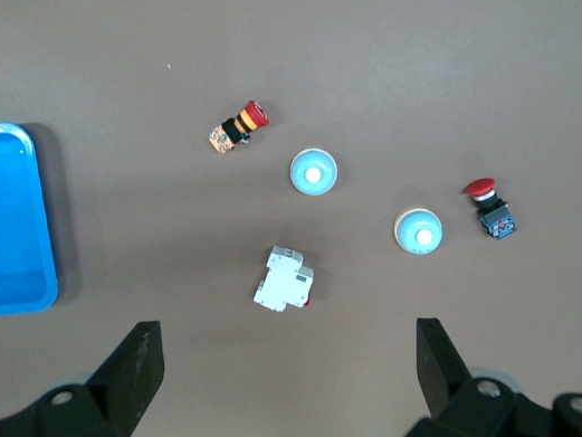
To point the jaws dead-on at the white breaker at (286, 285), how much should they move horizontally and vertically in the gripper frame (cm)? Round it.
Left: 3 cm, down: 14 cm.

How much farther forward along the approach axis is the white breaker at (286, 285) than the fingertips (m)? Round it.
Approx. 0.41 m.

